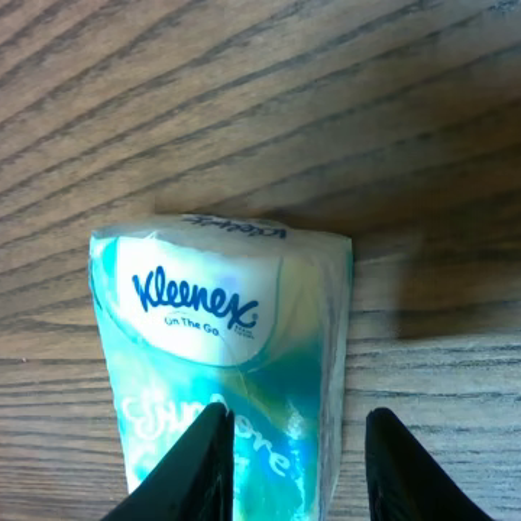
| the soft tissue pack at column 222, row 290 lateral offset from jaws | 1.6 centimetres left. |
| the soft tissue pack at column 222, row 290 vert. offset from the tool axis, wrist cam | 3.1 centimetres up. |
